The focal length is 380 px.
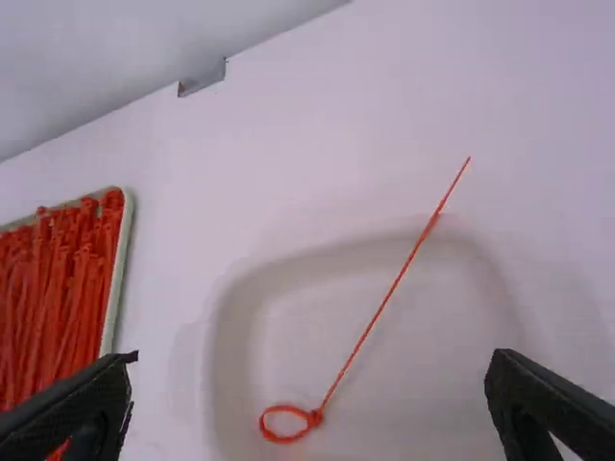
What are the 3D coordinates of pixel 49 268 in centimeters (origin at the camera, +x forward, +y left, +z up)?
(37.3, 25.9, -3.3)

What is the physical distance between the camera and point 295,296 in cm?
26.7

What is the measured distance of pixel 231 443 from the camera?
221 mm

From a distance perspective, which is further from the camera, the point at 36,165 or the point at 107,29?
the point at 36,165

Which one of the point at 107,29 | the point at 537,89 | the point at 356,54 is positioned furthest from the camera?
the point at 107,29

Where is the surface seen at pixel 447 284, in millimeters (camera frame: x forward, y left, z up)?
(230, -85, -30)

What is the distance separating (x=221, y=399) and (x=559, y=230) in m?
0.228

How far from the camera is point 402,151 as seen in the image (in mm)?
284

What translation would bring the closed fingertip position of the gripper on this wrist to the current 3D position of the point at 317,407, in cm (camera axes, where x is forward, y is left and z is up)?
(14.0, -0.5, -7.3)

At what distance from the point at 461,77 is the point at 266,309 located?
0.754ft

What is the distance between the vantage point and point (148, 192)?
1.261ft

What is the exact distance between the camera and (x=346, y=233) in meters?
0.233

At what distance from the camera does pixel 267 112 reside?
1.178 feet

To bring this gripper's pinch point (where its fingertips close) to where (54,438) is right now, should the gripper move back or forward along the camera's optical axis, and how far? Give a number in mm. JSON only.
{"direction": "back", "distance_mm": 26}

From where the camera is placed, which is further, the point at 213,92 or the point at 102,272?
the point at 213,92

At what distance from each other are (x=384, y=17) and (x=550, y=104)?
0.175m

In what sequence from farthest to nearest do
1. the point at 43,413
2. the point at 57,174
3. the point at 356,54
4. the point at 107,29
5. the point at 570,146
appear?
the point at 57,174 > the point at 107,29 > the point at 356,54 > the point at 570,146 > the point at 43,413

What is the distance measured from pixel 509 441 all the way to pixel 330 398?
16.2cm

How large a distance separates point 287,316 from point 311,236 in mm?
62

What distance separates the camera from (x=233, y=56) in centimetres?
42.0

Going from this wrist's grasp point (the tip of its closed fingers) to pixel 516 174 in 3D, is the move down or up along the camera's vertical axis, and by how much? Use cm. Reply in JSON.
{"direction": "up", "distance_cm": 7.4}

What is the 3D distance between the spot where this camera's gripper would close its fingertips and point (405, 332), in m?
0.150

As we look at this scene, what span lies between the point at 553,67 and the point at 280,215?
8.83 inches

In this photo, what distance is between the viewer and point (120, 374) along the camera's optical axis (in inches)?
3.61

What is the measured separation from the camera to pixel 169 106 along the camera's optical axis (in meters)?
0.430

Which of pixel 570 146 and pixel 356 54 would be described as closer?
pixel 570 146

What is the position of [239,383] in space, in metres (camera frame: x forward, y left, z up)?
(0.247, 0.045, -0.098)
